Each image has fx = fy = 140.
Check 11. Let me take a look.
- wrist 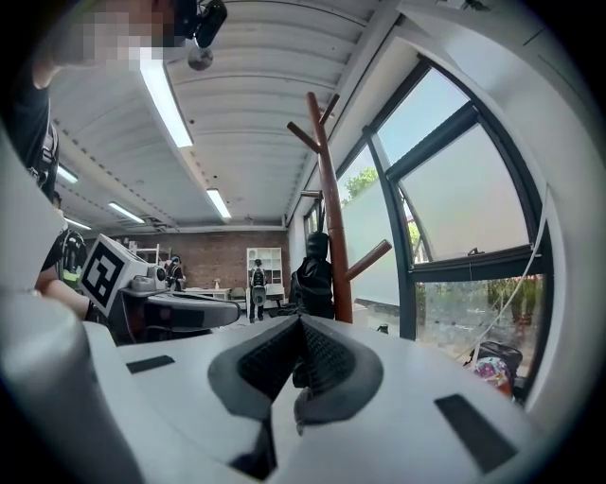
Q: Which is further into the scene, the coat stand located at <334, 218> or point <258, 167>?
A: It's point <258, 167>.
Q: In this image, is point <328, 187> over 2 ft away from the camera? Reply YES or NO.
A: NO.
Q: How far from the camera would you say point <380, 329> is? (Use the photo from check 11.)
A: Somewhere near 3.4 ft.
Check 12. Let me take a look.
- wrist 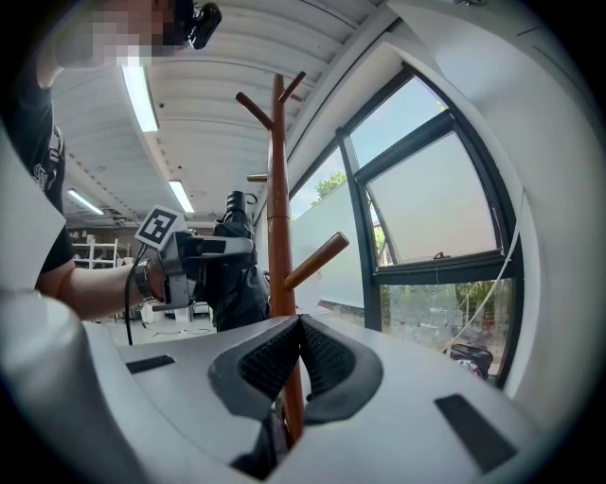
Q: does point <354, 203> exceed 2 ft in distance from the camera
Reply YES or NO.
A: YES.
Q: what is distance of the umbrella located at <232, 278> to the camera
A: Close to 0.7 ft.
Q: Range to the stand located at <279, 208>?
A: About 0.6 ft.
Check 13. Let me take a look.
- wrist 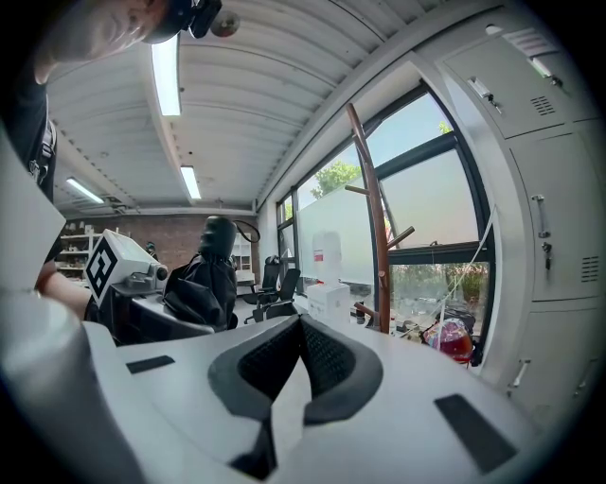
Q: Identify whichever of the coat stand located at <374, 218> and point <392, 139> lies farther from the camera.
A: I'd go with point <392, 139>.
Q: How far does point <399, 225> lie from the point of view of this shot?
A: Depth: 3.9 ft.
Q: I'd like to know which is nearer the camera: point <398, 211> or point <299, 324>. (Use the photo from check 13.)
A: Point <299, 324>, I think.
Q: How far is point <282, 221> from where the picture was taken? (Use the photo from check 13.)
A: Somewhere near 11.2 ft.
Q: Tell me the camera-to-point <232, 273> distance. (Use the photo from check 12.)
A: Estimated at 0.7 ft.
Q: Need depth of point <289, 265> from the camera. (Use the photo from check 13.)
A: Depth: 10.5 ft.
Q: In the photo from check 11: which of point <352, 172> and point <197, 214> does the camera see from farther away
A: Point <197, 214> is the farther one.
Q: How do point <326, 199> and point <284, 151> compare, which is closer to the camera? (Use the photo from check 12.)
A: Point <284, 151> sits closer.
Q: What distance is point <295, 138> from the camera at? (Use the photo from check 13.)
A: It's 6.1 ft away.
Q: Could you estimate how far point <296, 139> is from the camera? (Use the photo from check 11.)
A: Point <296, 139> sits about 5.5 ft away.
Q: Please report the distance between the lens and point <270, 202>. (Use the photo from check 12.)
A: The camera is 0.7 ft from point <270, 202>.
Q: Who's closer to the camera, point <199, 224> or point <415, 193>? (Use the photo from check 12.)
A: Point <415, 193> is closest.
